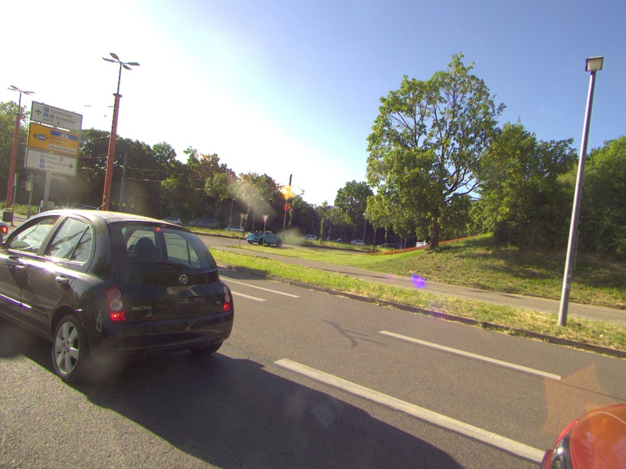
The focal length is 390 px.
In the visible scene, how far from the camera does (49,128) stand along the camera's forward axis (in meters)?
20.9

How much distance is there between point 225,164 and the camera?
76752 mm

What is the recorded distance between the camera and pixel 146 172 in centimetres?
6640

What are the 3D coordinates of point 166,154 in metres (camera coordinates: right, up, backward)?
(-27.59, 14.42, -75.24)

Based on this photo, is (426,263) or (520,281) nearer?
(520,281)

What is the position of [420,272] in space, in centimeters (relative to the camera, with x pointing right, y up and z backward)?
(566, -193, -2004)

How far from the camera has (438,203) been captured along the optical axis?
830 inches

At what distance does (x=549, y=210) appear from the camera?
63.3 ft

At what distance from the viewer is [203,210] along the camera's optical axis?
75.4 meters

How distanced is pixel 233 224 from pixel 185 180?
461 inches

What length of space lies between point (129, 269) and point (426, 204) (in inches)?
803

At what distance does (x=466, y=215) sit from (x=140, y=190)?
6238 cm

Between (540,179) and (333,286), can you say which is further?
(540,179)

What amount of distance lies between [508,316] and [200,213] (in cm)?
7031

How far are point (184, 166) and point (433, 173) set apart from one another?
2422 inches

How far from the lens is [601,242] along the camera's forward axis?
17.2 meters

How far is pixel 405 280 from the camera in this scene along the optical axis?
684 inches

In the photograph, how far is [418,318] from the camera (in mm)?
9152

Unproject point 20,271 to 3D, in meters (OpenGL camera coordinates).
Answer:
(-3.02, -0.38, -4.20)

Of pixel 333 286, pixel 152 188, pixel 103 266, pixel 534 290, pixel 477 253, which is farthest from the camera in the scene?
pixel 152 188

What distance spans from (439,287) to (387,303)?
6.21 metres

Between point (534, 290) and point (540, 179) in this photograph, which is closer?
point (534, 290)

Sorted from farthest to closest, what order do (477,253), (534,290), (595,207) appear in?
(477,253), (595,207), (534,290)
